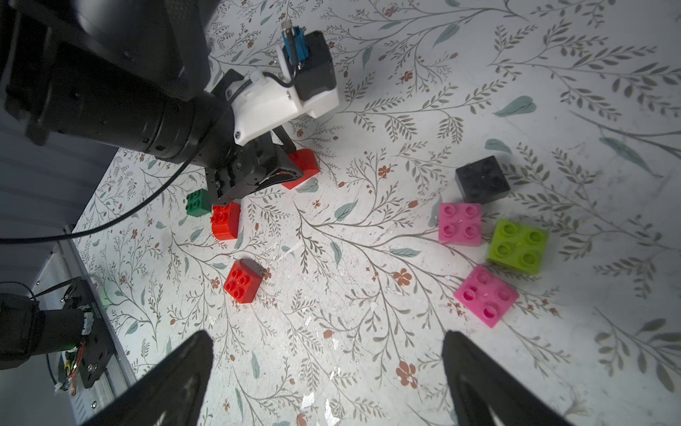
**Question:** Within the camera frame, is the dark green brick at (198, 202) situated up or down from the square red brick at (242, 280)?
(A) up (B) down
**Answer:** (A)

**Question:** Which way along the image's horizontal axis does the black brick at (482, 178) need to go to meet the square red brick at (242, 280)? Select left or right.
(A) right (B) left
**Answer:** (B)

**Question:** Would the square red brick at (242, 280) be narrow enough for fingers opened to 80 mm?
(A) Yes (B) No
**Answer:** (A)

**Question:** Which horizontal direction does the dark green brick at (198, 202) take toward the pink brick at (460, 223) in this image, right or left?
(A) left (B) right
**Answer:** (B)

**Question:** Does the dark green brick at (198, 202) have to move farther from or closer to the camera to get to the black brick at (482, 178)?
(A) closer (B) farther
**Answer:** (A)

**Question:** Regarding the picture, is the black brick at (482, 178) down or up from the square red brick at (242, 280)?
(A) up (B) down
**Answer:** (A)

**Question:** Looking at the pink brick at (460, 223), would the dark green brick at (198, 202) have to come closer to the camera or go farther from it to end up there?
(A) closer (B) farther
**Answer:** (A)

